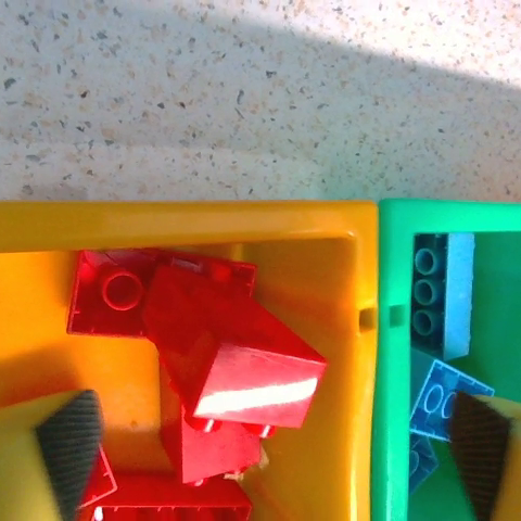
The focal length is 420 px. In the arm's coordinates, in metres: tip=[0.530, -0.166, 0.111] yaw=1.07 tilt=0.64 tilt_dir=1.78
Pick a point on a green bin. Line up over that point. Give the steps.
Green bin: pixel (485, 217)
Spot straight below the gripper: (258, 402)
Offset right in the picture ≈ 0.088 m
Offset up in the picture ≈ 0.046 m
Picture right, in the arm's axes = (cos(yaw), sin(yaw)) = (cos(1.07), sin(1.07)) = (0.480, 0.877)
Picture up, in the arm's axes = (-sin(yaw), cos(yaw)) = (-0.877, 0.480)
Move = offset right × picture right + offset up × picture up = 0.088 × (0.480, 0.877) + 0.046 × (-0.877, 0.480) = (0.002, 0.099) m
Target = tip + move = (0.530, -0.166) + (0.002, 0.099) = (0.532, -0.067) m
Length of the move = √(0.002² + 0.099²) = 0.099 m
Lined up before moving (within 0.02 m)? 0.099 ≥ 0.02, so no
